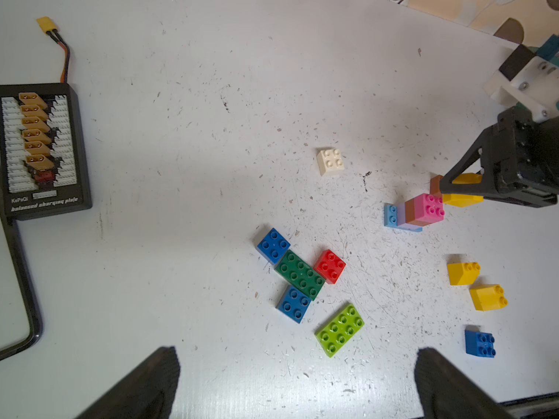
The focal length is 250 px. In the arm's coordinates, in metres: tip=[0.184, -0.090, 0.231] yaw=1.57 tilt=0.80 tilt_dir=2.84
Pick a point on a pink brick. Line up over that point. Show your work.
Pink brick: pixel (428, 207)
Going straight down, the gripper lands at: (244, 317)
Error right in the image ≈ 0.235 m
Error up in the image ≈ 0.131 m
Image right, in the arm's axes = (cos(yaw), sin(yaw)) = (cos(1.57), sin(1.57)) = (0.001, 1.000)
Image up, in the arm's axes = (-sin(yaw), cos(yaw)) = (-1.000, 0.001)
Move = error right × image right + error up × image up = 0.235 × (0.001, 1.000) + 0.131 × (-1.000, 0.001) = (-0.131, 0.235) m
Goal = tip + move = (0.184, -0.090) + (-0.131, 0.235) = (0.053, 0.145) m
Distance to move = √((-0.131)² + 0.235²) = 0.269 m
Lined up before moving (within 0.02 m)? 0.269 ≥ 0.02, so no
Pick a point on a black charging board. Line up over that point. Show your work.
Black charging board: pixel (42, 149)
Going straight down, the gripper lands at: (244, 317)
Error right in the image ≈ -0.224 m
Error up in the image ≈ 0.166 m
Image right, in the arm's axes = (cos(yaw), sin(yaw)) = (cos(1.57), sin(1.57)) = (0.001, 1.000)
Image up, in the arm's axes = (-sin(yaw), cos(yaw)) = (-1.000, 0.001)
Move = error right × image right + error up × image up = -0.224 × (0.001, 1.000) + 0.166 × (-1.000, 0.001) = (-0.166, -0.224) m
Goal = tip + move = (0.184, -0.090) + (-0.166, -0.224) = (0.018, -0.314) m
Distance to move = √((-0.166)² + (-0.224)²) = 0.279 m
Lined up before moving (within 0.02 m)? 0.279 ≥ 0.02, so no
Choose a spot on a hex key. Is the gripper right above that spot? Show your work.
Hex key: pixel (16, 267)
Going straight down, the gripper lands at: (244, 317)
Error right in the image ≈ -0.231 m
Error up in the image ≈ 0.051 m
Image right, in the arm's axes = (cos(yaw), sin(yaw)) = (cos(1.57), sin(1.57)) = (0.001, 1.000)
Image up, in the arm's axes = (-sin(yaw), cos(yaw)) = (-1.000, 0.001)
Move = error right × image right + error up × image up = -0.231 × (0.001, 1.000) + 0.051 × (-1.000, 0.001) = (-0.051, -0.231) m
Goal = tip + move = (0.184, -0.090) + (-0.051, -0.231) = (0.133, -0.321) m
Distance to move = √((-0.051)² + (-0.231)²) = 0.237 m
Lined up (within 0.02 m)? 0.237 ≥ 0.02, so no
